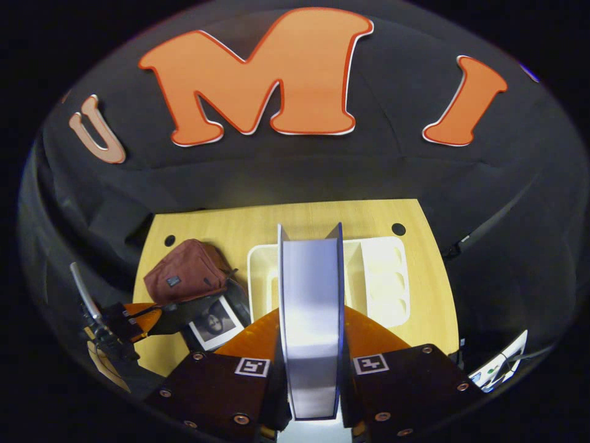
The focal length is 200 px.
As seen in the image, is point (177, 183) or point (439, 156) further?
point (177, 183)

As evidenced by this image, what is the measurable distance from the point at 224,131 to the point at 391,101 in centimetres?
29.9

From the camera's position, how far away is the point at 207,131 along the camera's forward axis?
30.6 centimetres

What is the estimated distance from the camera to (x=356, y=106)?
0.854 feet

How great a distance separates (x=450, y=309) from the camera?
1.394 feet

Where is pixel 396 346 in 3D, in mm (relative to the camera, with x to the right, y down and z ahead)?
(51, 71, 71)

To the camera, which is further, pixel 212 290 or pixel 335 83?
pixel 212 290

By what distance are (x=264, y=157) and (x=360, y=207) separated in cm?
44.0

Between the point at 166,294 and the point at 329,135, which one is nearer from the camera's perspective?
the point at 329,135

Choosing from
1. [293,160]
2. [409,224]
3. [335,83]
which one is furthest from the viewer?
[409,224]

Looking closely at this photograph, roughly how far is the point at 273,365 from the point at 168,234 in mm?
761

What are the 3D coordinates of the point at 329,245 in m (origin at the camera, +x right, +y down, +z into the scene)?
(0.020, 0.015, 0.111)

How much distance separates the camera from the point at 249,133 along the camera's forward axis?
0.324 m

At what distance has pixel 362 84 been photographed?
21.6cm

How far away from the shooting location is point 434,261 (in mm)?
539

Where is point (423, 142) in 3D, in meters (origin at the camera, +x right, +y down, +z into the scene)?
(0.272, -0.195, 0.325)

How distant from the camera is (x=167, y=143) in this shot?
316mm

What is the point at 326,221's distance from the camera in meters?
0.669

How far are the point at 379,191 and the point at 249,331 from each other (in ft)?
1.904

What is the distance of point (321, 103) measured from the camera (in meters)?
0.258

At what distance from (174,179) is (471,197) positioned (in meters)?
0.979

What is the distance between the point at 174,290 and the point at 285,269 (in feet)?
1.713

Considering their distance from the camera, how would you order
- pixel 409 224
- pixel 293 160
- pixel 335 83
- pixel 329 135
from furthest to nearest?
pixel 409 224
pixel 293 160
pixel 329 135
pixel 335 83
